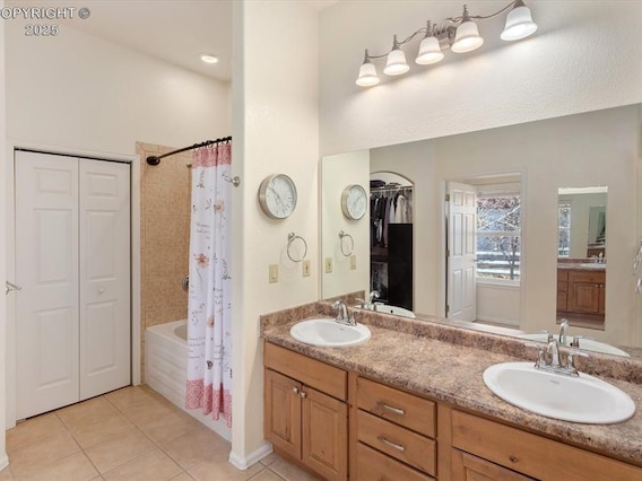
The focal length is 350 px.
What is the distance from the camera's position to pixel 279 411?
6.84 feet

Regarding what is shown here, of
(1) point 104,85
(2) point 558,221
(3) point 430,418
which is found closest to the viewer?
(3) point 430,418

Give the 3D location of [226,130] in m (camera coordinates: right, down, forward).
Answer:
(-1.03, -1.20, 3.82)

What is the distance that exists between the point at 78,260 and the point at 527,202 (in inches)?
127

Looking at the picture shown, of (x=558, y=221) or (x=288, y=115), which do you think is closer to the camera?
(x=558, y=221)

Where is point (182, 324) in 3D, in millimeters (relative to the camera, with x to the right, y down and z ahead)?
(-1330, 807, 3336)

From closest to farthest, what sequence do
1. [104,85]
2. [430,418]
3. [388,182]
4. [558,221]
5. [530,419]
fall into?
[530,419] < [430,418] < [558,221] < [388,182] < [104,85]

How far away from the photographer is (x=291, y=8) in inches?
91.1

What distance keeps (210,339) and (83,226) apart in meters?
1.52

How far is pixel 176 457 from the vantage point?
86.8 inches

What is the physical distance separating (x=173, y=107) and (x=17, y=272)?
1.94 metres

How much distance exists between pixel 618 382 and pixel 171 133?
12.0 ft

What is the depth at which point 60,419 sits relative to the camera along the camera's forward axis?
2609 mm

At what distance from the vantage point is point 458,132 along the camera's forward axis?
1943 mm

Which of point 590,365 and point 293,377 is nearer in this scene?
point 590,365

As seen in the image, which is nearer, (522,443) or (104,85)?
(522,443)

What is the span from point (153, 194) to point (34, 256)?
106 cm

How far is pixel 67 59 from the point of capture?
8.91 feet

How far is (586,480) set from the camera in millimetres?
1128

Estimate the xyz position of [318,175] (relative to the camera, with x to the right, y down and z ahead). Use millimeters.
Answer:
(-24, -468, 2542)

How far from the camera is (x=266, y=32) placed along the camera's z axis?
7.10 ft

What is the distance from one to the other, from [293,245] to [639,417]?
5.88ft

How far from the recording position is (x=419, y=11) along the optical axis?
2.04 metres
